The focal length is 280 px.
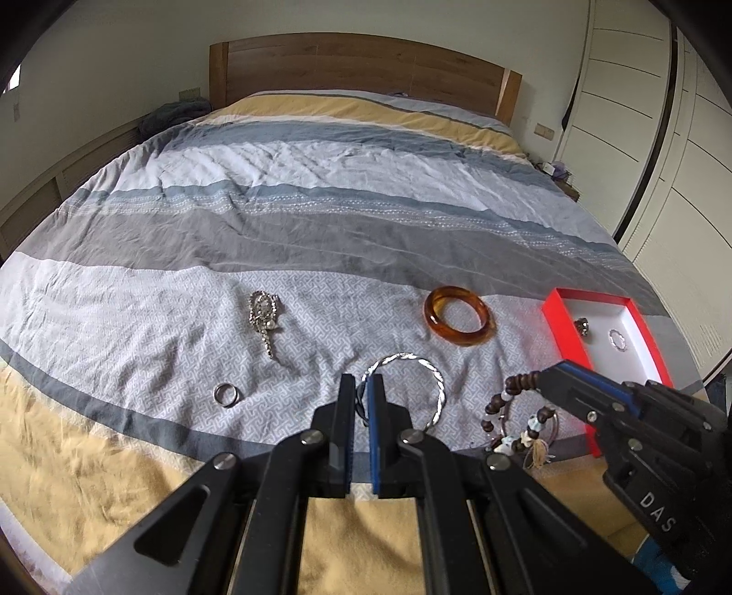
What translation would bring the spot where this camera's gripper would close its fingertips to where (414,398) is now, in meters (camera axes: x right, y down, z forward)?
(0.043, 0.039, 0.089)

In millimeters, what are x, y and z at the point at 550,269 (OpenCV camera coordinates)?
(309, -64, 384)

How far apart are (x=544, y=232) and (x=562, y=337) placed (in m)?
0.334

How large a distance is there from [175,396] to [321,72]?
167.3 cm

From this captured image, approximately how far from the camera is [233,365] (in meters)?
0.216

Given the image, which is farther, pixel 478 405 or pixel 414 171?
pixel 414 171

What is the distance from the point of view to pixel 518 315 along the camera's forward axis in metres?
0.298

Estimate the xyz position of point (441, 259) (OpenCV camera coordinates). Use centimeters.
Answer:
(10.4, -6.4, 35.6)

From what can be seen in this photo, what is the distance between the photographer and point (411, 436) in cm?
7.9

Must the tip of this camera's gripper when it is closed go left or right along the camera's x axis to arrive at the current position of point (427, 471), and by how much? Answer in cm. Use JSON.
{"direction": "right", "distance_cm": 1.8}

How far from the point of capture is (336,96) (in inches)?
39.81

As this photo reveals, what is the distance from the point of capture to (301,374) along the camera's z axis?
22.1cm

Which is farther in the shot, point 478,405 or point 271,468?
point 478,405

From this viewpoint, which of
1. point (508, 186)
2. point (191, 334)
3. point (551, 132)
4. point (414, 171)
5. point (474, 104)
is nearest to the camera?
point (191, 334)

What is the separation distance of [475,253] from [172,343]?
0.392 meters

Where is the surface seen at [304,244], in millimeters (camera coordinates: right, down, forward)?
(-71, -79, 339)

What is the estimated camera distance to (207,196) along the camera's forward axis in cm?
41.9

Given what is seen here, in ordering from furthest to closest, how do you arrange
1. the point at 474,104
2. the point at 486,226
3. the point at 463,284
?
the point at 474,104, the point at 486,226, the point at 463,284

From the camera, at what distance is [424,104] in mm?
1107

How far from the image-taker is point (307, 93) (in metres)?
1.011

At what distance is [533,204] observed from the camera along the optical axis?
2.007ft

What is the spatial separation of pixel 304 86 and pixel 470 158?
1.077 meters

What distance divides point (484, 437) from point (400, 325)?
5.23 inches

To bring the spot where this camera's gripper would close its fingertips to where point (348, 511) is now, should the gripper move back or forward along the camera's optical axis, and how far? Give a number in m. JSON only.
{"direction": "forward", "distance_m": 0.023}

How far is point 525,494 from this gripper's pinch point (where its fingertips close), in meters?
0.091

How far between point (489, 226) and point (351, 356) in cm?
36.3

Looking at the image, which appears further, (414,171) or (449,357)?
(414,171)
